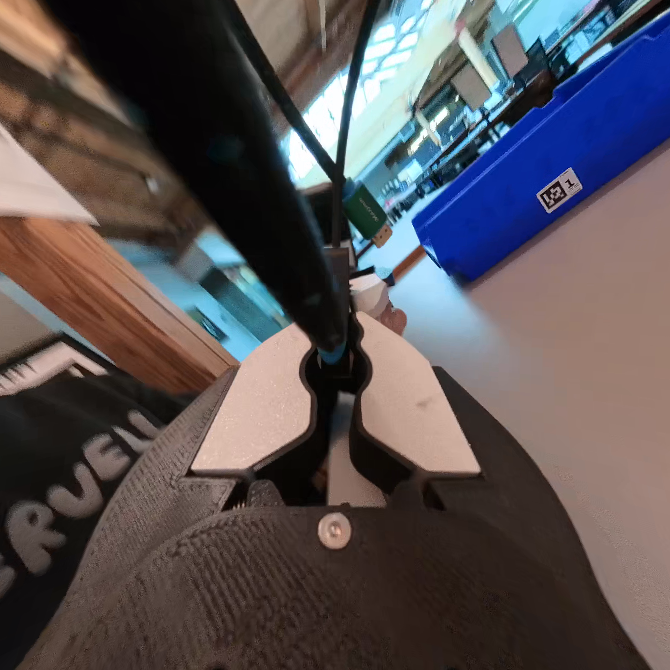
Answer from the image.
| the point at 370,64 depth from viewpoint | 489.9 cm |
| the point at 297,12 depth (from camera) | 369.2 cm |
| spatial distance the point at 649,282 to the point at 31,451 | 53.5 cm |
